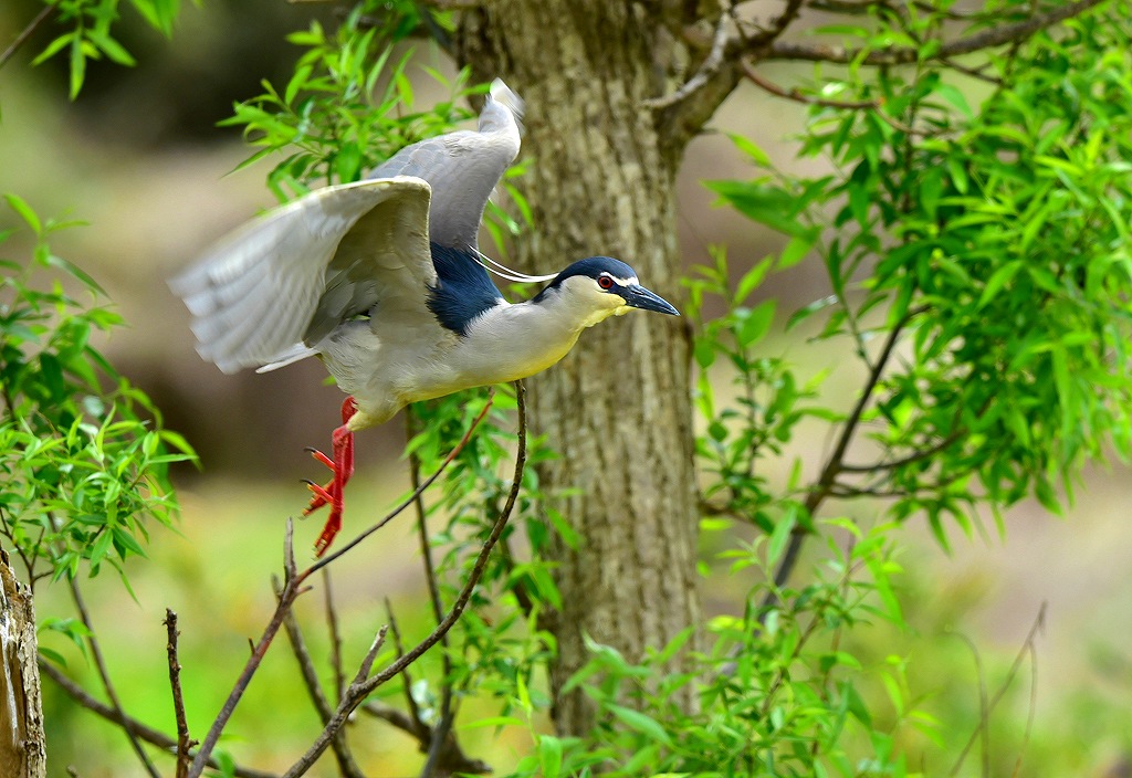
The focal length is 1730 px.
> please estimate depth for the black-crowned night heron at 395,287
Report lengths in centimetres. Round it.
Depth: 223 cm.
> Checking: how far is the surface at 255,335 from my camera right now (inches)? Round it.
Depth: 82 in.
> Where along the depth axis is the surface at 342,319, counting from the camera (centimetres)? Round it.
I'd say 229 cm.
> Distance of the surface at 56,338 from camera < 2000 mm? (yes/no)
no
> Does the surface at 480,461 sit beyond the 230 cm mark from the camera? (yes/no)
yes
